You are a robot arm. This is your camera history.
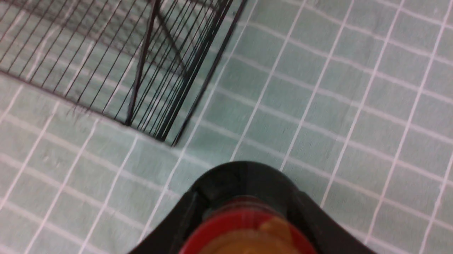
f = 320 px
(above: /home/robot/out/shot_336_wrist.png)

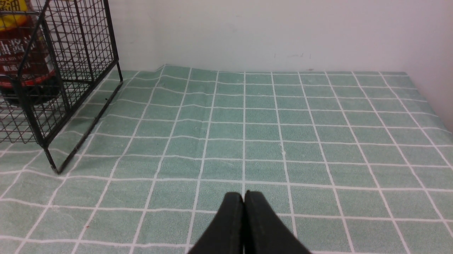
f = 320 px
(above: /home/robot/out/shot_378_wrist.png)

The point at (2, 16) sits 33.4 centimeters from the camera.
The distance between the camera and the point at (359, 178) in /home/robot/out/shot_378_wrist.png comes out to 36.6 centimeters.
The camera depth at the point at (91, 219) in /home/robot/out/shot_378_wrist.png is 31.1 centimeters.
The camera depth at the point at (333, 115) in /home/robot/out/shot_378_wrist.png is 47.0 centimeters.
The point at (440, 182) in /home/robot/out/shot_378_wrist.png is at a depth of 36.4 centimeters.
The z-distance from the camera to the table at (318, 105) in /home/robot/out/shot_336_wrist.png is 34.3 centimeters.
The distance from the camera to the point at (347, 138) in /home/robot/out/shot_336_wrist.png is 33.5 centimeters.
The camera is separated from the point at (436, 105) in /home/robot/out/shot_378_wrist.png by 62.2 centimeters.
